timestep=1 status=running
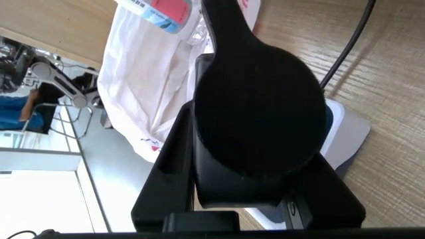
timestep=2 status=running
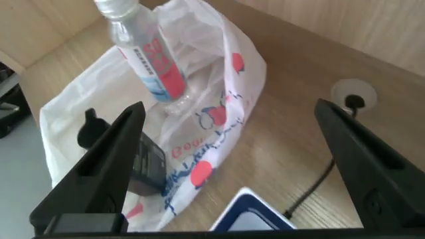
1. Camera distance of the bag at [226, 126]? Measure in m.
0.226 m
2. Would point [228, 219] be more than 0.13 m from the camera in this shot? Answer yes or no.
yes
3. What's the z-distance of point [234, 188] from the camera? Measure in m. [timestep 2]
0.279 m
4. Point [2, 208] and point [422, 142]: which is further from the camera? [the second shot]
point [2, 208]
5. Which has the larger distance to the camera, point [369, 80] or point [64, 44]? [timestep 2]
point [64, 44]
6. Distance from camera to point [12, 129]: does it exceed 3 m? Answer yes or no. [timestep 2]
no
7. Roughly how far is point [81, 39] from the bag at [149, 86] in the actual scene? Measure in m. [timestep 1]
0.367 m
